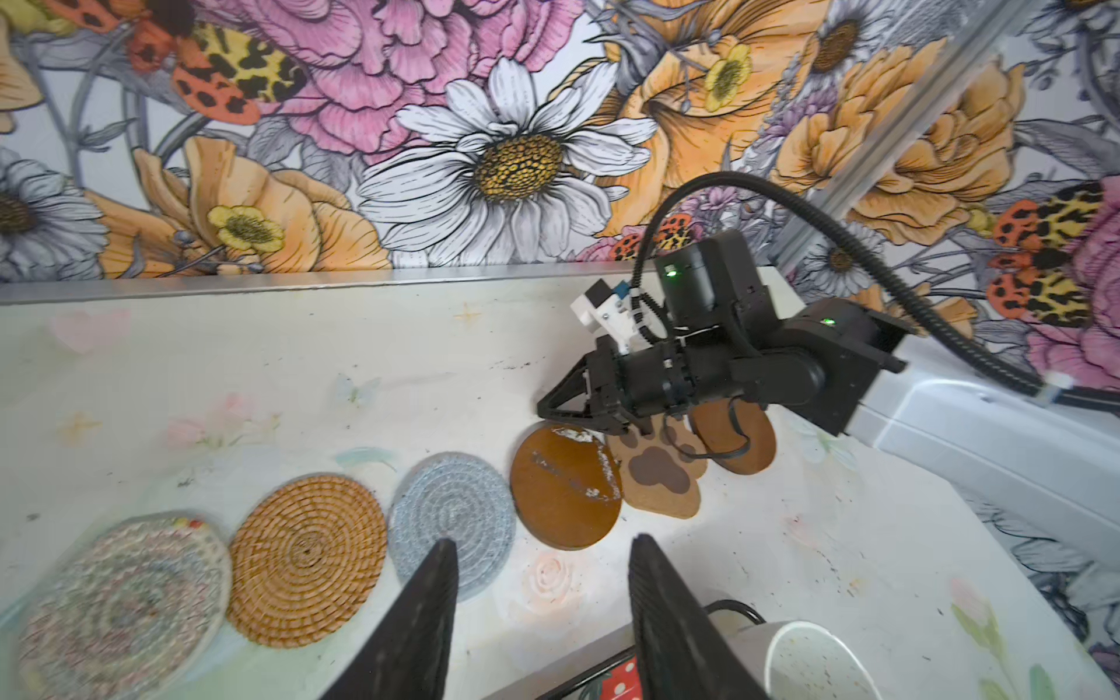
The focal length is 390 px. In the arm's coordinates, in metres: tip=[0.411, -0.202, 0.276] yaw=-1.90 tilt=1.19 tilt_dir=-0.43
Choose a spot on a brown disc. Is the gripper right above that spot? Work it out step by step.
Brown disc: at (563, 485)
Spot straight below the gripper: (450, 657)
Error right in the image ≈ 0.086 m
Error up in the image ≈ 0.120 m
Image right, in the arm's axes = (cos(yaw), sin(yaw)) = (cos(-1.90), sin(-1.90)) = (-0.323, -0.946)
Image up, in the arm's axes = (-sin(yaw), cos(yaw)) = (0.946, -0.323)
Move = error right × image right + error up × image up = 0.086 × (-0.323, -0.946) + 0.120 × (0.946, -0.323) = (0.086, -0.120) m
Goal = tip + move = (0.411, -0.202) + (0.086, -0.120) = (0.497, -0.322) m
Distance to move = √(0.086² + (-0.120)²) = 0.148 m
Lined up (within 0.02 m)? 0.148 ≥ 0.02, so no
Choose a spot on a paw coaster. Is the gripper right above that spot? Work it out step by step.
Paw coaster: at (658, 473)
Spot straight below the gripper: (450, 657)
Error right in the image ≈ 0.191 m
Error up in the image ≈ 0.143 m
Image right, in the arm's axes = (cos(yaw), sin(yaw)) = (cos(-1.90), sin(-1.90)) = (-0.323, -0.946)
Image up, in the arm's axes = (-sin(yaw), cos(yaw)) = (0.946, -0.323)
Move = error right × image right + error up × image up = 0.191 × (-0.323, -0.946) + 0.143 × (0.946, -0.323) = (0.074, -0.227) m
Goal = tip + move = (0.411, -0.202) + (0.074, -0.227) = (0.485, -0.429) m
Distance to move = √(0.074² + (-0.227)²) = 0.239 m
Lined up (within 0.02 m)? 0.239 ≥ 0.02, so no
